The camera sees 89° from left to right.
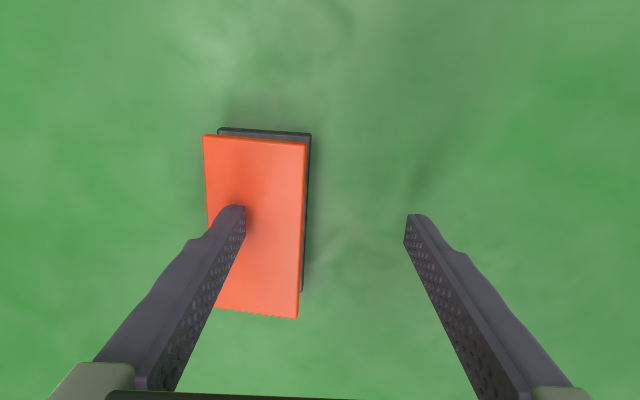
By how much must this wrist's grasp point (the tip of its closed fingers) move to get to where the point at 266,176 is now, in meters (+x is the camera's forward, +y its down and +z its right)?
(-0.011, -0.024, -0.029)

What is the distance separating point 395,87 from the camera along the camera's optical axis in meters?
0.170

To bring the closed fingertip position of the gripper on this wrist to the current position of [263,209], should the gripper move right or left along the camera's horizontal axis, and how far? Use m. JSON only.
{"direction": "left", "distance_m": 0.031}

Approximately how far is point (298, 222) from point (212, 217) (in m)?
0.045

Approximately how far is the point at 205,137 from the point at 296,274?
0.271 ft

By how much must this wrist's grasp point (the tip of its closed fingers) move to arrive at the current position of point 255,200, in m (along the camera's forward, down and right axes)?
(-0.005, -0.012, -0.035)

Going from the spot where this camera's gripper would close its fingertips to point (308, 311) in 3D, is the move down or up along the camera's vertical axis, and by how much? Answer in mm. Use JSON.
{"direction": "down", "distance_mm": 63}

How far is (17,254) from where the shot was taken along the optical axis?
21.3cm

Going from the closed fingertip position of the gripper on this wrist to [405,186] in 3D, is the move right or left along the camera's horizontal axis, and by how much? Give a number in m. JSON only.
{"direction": "right", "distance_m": 0.046}

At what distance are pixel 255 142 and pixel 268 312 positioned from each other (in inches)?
3.79

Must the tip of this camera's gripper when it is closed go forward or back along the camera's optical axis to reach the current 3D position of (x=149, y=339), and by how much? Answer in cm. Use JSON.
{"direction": "back", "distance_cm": 8.8}

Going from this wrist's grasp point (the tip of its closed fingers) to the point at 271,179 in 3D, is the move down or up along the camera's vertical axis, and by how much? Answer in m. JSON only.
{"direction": "up", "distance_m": 0.022}

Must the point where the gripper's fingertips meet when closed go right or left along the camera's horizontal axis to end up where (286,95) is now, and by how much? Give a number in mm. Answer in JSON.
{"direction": "left", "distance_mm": 21}

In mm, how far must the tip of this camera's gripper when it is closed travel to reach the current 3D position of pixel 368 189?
38

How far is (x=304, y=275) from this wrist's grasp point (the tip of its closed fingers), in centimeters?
5.9

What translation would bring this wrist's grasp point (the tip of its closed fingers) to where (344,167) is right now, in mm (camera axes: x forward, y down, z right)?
(18, -31, 11)

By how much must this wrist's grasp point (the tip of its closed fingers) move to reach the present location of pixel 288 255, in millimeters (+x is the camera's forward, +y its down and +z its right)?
(3, 16, -19)

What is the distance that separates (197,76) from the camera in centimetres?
17.1

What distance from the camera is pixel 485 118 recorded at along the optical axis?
0.571ft

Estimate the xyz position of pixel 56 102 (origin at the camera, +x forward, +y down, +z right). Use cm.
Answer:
(17.7, -5.3, -14.2)
